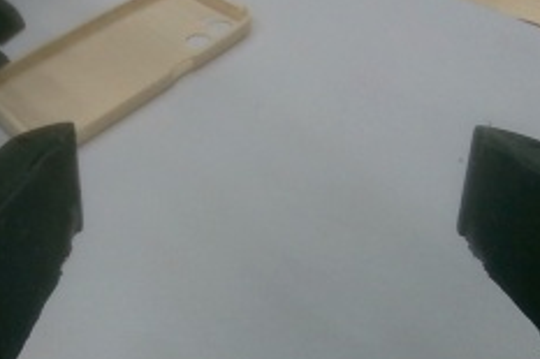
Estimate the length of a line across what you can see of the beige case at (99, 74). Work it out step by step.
Real span ~ 16.9 cm
Endpoints: (4, 126), (230, 3)
Span in pixels = sqrt((230 - 4)**2 + (126 - 3)**2) = 257 px
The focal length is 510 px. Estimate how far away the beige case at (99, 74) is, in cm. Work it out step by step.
Distance = focal length * real span / span in pixels = 510 * 16.9 / 257 = 33.5 cm
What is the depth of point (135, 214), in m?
0.244
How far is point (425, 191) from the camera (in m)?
0.251
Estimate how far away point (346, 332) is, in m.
0.203
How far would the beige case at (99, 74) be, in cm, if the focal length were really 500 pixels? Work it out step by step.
Distance = focal length * real span / span in pixels = 500 * 16.9 / 257 = 32.9 cm
